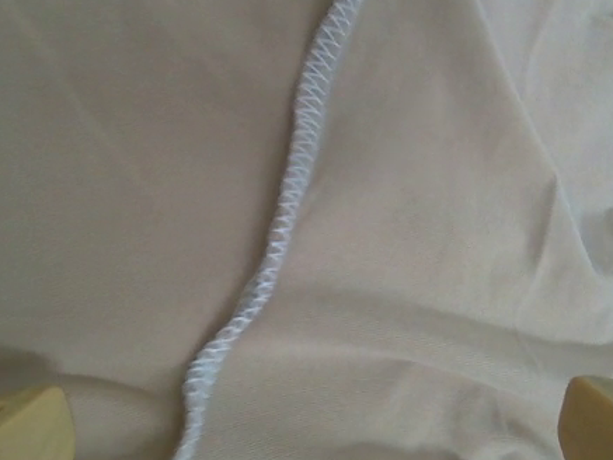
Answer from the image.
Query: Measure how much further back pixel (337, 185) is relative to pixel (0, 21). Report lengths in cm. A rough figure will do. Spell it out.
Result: four centimetres
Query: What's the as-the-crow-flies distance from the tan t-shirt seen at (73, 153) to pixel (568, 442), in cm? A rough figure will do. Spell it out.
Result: ten centimetres
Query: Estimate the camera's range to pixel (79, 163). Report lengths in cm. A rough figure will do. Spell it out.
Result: ten centimetres
